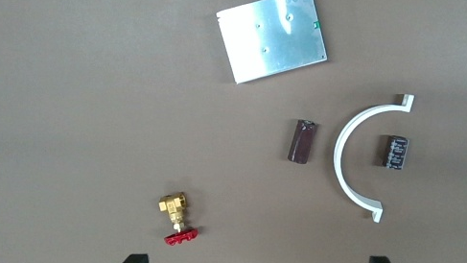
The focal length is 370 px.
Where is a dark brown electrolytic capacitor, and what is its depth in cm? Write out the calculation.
Pixel: (305, 127)
Edges: (296, 162), (308, 120)
Size in pixels = √((308 - 296)² + (162 - 120)²) = 44 px
Physical size ≈ 6.5 cm
Depth = focal length · physical size / size in pixels = 370 · 6.5 / 44 = 54.7 cm
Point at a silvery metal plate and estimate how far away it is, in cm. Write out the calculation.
Pixel: (271, 35)
Edges: (226, 48), (319, 23)
Size in pixels = √((319 - 226)² + (48 - 23)²) = 96 px
Physical size ≈ 12.9 cm
Depth = focal length · physical size / size in pixels = 370 · 12.9 / 96 = 49.7 cm
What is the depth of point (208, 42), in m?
0.542
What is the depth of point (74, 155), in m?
0.577
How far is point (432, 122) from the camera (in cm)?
56.4
